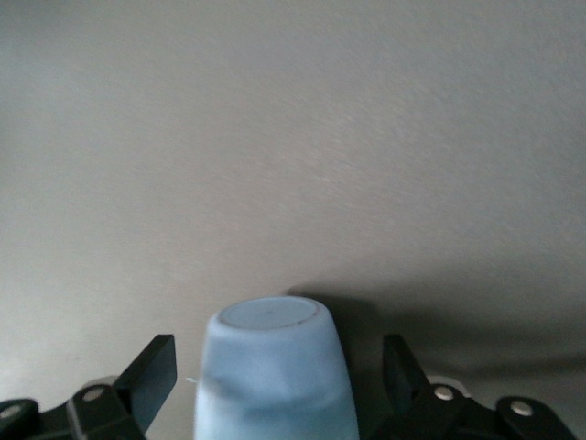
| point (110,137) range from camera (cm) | 24 |
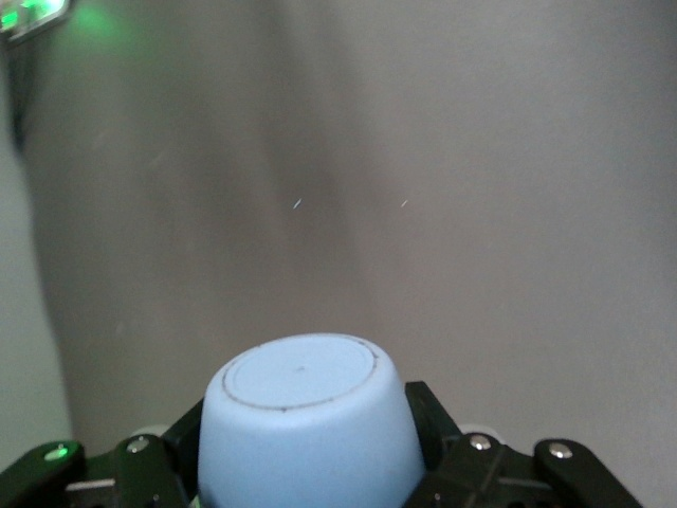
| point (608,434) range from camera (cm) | 41 |
